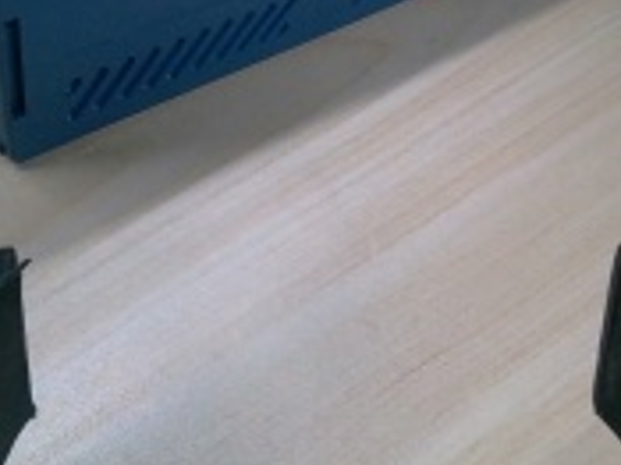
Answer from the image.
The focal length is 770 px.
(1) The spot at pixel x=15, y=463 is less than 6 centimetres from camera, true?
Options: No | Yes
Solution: No
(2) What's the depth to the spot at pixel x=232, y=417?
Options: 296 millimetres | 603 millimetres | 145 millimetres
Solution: 145 millimetres
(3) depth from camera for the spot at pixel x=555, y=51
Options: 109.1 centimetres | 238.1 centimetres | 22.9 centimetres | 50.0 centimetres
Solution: 22.9 centimetres
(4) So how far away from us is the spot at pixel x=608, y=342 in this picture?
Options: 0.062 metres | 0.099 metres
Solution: 0.099 metres
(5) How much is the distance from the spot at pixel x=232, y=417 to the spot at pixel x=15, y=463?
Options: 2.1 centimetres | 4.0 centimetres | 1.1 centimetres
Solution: 4.0 centimetres
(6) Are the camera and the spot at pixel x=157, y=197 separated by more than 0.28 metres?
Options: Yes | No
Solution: No
